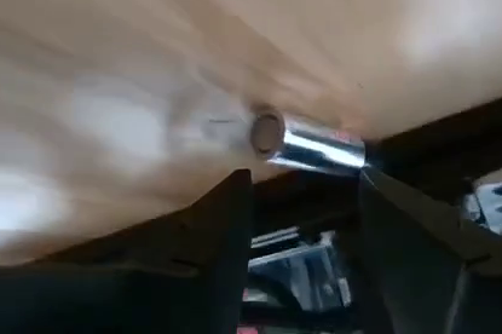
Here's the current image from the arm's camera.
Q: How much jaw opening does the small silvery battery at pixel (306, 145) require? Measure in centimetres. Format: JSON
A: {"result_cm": 1.5}
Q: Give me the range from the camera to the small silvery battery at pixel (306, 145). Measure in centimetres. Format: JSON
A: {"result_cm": 11.4}
